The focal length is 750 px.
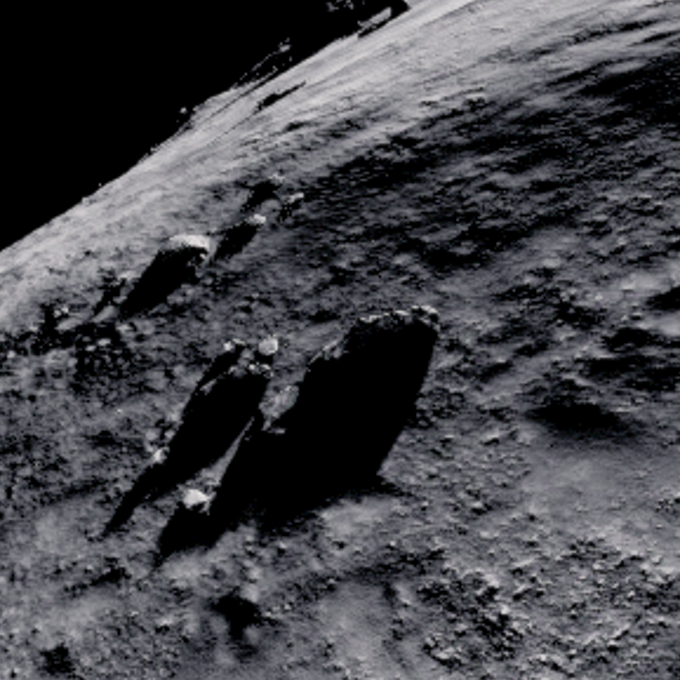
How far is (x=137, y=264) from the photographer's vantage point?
64.0 ft

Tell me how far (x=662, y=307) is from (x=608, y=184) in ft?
10.5

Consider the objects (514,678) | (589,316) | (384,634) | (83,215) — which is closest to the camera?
(514,678)

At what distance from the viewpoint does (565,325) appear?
29.5 feet

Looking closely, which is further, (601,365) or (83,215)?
(83,215)

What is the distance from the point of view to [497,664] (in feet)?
21.3

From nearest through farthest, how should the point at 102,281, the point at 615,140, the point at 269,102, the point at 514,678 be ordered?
1. the point at 514,678
2. the point at 615,140
3. the point at 102,281
4. the point at 269,102

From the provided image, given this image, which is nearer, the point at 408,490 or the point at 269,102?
the point at 408,490

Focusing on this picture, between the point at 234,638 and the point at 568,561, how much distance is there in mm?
3572

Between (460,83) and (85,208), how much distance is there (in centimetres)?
2584

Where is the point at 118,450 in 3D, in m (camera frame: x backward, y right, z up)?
(-12.51, -3.47, -1.63)

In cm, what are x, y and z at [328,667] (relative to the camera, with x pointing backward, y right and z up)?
(-742, -8, -291)

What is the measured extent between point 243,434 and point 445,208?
524 centimetres

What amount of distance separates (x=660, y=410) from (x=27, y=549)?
8.96 m

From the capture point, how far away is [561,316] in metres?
9.16

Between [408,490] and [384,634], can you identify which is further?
[408,490]

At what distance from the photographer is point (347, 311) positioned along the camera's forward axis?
12191 mm

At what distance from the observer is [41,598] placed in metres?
10.5

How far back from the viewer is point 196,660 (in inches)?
329

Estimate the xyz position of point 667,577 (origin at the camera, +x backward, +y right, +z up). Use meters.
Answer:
(-6.15, 2.60, -1.83)

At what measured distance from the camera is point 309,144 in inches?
783

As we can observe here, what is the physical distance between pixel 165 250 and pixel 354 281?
23.0ft

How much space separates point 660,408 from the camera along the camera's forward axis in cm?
736
